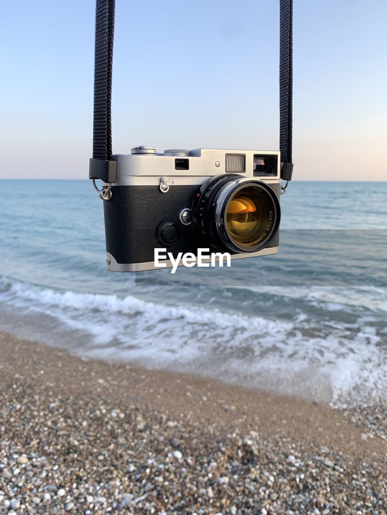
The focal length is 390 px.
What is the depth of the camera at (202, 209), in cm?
25.5
